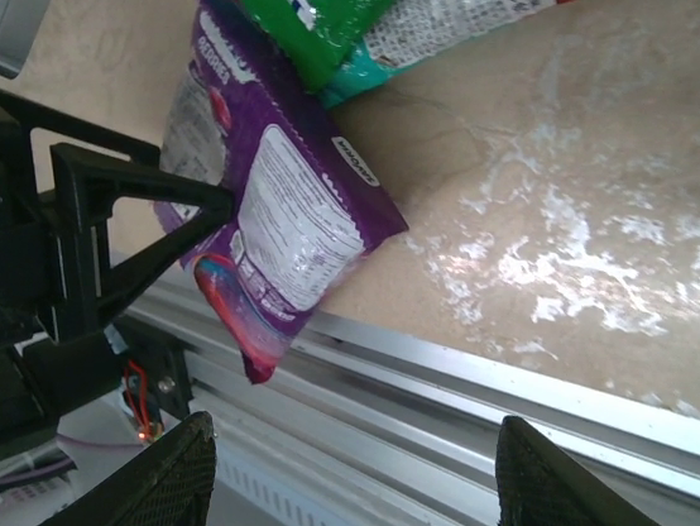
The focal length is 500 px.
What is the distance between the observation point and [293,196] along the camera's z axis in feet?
0.603

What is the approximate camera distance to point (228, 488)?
38.6 cm

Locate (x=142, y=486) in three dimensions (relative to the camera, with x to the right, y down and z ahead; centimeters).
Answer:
(-2.9, 3.1, 6.9)

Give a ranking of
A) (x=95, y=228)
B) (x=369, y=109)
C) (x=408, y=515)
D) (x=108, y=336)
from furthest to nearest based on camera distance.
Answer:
(x=108, y=336)
(x=408, y=515)
(x=369, y=109)
(x=95, y=228)

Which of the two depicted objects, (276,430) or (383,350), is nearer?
(383,350)

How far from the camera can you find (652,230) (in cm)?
14.5

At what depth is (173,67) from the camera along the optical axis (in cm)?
26.6

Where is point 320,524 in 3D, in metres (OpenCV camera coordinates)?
(-0.019, 0.167, 0.314)

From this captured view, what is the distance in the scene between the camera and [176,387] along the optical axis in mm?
367

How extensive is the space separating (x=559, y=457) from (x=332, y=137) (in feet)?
0.432

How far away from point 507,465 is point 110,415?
52.4 cm

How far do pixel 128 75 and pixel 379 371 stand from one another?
225 millimetres

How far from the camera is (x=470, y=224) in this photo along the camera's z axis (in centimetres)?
18.3

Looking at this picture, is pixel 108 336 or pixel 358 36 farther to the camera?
pixel 108 336

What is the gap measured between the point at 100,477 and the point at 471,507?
544 mm

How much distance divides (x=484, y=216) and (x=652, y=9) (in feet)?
0.250

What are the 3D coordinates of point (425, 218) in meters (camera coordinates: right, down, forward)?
(0.029, -0.017, 0.194)

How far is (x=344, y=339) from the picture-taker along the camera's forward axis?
0.819 feet

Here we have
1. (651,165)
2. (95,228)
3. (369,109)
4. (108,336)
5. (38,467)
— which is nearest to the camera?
(651,165)

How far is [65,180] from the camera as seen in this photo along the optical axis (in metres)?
0.157

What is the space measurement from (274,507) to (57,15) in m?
0.361

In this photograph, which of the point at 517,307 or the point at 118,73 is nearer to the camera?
the point at 517,307

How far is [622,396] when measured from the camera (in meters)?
0.166
